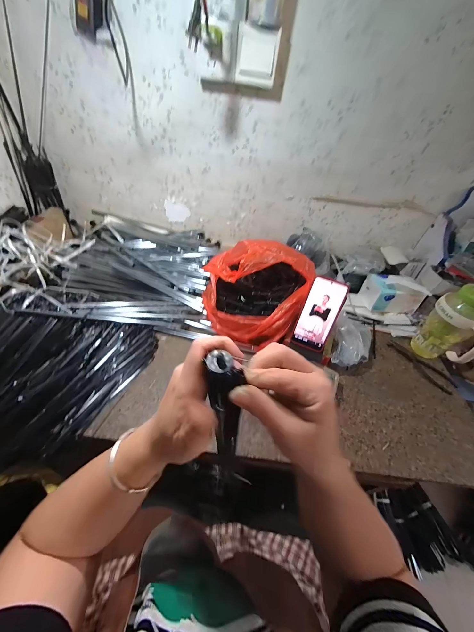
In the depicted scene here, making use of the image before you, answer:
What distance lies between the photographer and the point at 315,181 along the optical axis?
0.702 metres

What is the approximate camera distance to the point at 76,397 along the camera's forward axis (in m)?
0.487

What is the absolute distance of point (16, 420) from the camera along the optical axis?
1.532 ft

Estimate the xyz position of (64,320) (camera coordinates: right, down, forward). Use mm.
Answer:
(-394, 11, 549)

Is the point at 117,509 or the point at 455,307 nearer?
the point at 117,509

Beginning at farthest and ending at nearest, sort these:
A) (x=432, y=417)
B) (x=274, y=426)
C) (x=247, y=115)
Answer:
(x=247, y=115) > (x=432, y=417) > (x=274, y=426)

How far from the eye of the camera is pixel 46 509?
243mm

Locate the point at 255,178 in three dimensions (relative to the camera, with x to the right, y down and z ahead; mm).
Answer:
(53, -408, 710)

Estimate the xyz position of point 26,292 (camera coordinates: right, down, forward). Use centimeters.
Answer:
(-47.7, -5.3, 54.4)

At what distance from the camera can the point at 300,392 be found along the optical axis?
0.578 ft

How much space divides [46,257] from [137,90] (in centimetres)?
48.4

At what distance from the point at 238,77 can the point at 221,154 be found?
0.170m

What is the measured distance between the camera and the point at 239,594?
22.5cm

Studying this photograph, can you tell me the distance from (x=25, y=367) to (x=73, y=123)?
65.0 cm

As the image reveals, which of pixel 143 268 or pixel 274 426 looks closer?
pixel 274 426

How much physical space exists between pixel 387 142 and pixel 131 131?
68.4 cm

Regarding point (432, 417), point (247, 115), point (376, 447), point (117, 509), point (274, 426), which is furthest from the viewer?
point (247, 115)

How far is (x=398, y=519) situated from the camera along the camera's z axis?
0.921 meters

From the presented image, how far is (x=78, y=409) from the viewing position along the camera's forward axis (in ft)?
1.550

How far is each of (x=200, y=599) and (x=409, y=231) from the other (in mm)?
1010

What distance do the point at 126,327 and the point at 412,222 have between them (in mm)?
926

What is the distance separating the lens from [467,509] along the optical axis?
106.1cm
